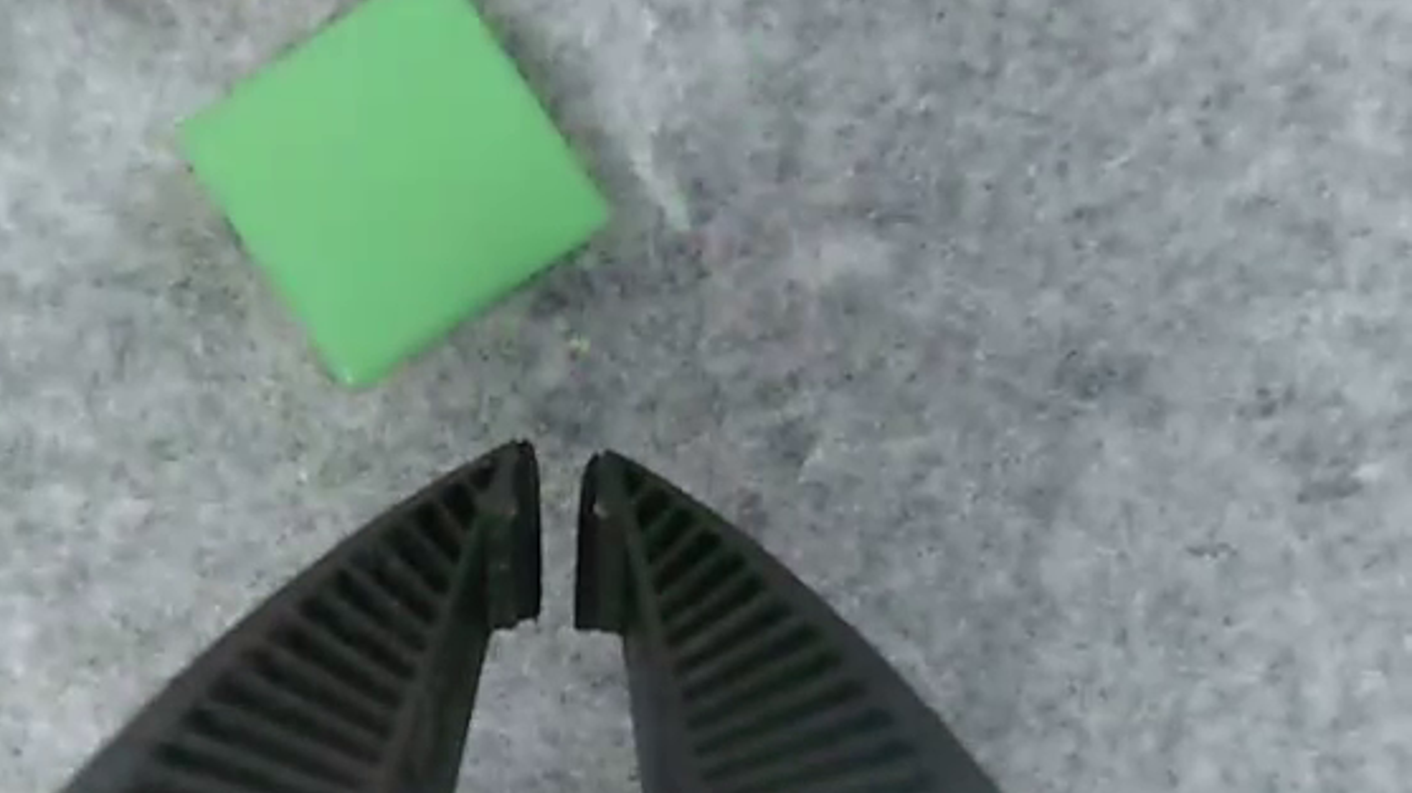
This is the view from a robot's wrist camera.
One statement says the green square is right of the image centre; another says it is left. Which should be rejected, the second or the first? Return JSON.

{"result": "the first"}

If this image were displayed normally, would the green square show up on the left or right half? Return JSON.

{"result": "left"}

